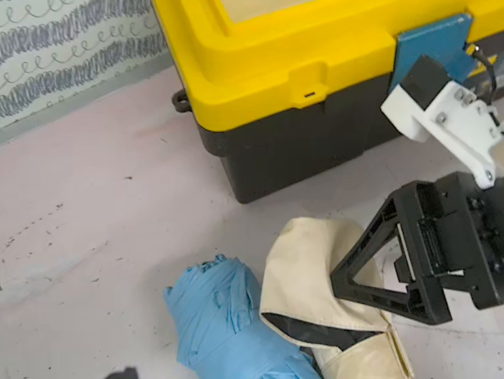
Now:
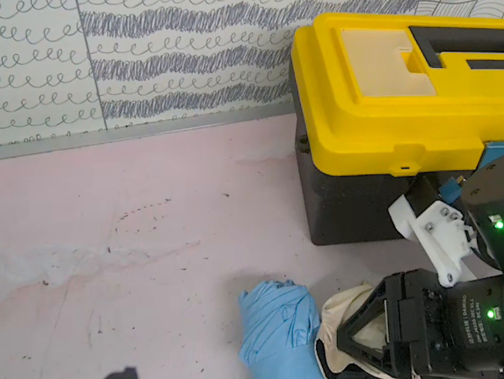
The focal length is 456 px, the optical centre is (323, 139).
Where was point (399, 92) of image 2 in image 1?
[280, 4]
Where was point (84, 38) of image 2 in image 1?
out of view
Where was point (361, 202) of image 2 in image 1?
[273, 147]
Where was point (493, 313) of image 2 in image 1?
moved
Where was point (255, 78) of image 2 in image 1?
[130, 31]
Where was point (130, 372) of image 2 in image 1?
on the gripper
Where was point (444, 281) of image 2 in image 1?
moved
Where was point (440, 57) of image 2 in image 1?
out of view
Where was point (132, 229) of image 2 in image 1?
[22, 254]
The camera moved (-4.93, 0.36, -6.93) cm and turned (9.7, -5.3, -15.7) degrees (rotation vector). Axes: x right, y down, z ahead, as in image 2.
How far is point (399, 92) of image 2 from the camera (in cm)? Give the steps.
In image 1: (280, 4)
Lens distortion: small, but non-square pixels can throw off triangulation
Depth by eye ≈ 38.6 cm
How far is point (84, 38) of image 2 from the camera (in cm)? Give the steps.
In image 1: out of view, so can't triangulate
Depth by eye ≈ 48.4 cm
